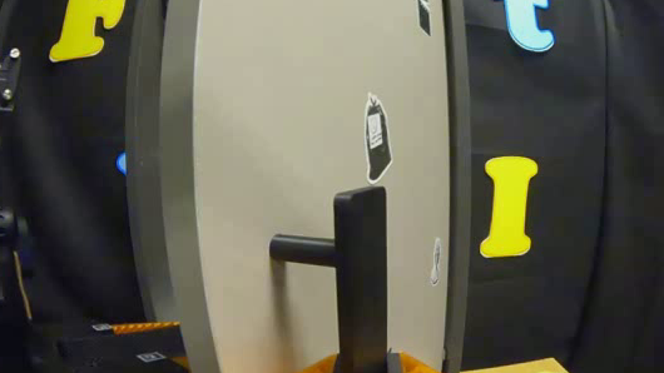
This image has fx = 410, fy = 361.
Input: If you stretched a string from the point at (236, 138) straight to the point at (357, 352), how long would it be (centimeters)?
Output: 8.2 centimeters
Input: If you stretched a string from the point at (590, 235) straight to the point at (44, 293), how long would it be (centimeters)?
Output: 146.9 centimeters
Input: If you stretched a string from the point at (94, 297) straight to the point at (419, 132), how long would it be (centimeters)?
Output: 94.5 centimeters
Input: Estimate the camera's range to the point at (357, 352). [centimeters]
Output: 11.4 centimeters
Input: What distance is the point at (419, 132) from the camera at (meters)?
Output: 0.273 meters
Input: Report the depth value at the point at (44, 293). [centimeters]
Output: 83.9 centimeters
